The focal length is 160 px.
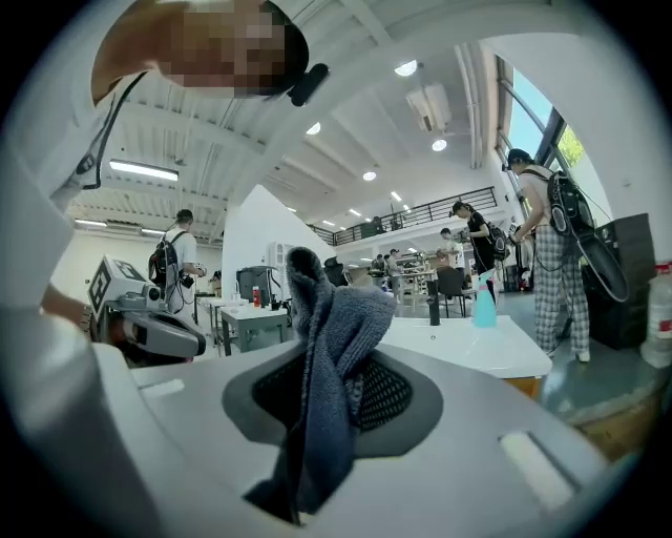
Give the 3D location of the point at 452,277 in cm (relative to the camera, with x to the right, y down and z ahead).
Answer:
(154.0, 19.0, 184.6)

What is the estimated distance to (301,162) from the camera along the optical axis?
20.888 ft

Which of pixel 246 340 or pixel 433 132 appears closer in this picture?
pixel 246 340

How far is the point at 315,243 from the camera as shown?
5920mm

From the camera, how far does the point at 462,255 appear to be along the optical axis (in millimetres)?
3026

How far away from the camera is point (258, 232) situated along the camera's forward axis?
3790 mm

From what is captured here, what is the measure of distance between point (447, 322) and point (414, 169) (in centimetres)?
759.3

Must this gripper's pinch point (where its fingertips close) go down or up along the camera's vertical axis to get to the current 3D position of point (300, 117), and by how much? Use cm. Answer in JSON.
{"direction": "up", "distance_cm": 165.8}

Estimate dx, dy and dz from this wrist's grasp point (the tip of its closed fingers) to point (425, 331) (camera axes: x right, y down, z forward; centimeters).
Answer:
(34.1, 20.2, 41.8)

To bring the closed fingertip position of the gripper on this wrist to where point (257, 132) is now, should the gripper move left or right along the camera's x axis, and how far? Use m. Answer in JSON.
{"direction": "left", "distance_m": 1.043}

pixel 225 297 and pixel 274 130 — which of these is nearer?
pixel 274 130

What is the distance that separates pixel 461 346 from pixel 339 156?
7622mm

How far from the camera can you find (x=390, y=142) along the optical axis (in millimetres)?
5281

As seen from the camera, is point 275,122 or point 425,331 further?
point 275,122

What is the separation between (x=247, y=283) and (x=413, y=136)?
7317 millimetres

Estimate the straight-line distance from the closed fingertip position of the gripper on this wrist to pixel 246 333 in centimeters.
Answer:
117.5

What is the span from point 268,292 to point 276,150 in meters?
2.32

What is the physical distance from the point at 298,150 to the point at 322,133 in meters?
1.31

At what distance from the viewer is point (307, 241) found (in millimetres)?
5546

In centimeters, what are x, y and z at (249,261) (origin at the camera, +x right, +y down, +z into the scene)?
(-197.4, -5.9, 332.0)

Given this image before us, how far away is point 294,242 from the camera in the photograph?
196.06 inches

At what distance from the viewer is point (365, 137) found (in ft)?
16.69

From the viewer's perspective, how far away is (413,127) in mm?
4386

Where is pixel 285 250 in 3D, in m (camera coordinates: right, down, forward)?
(-1.524, -0.388, 4.541)

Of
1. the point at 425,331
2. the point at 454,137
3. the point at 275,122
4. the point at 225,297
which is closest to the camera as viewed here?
the point at 425,331

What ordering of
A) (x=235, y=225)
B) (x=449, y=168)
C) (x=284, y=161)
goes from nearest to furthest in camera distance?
(x=235, y=225) < (x=449, y=168) < (x=284, y=161)

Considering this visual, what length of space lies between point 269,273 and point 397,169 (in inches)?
280.01
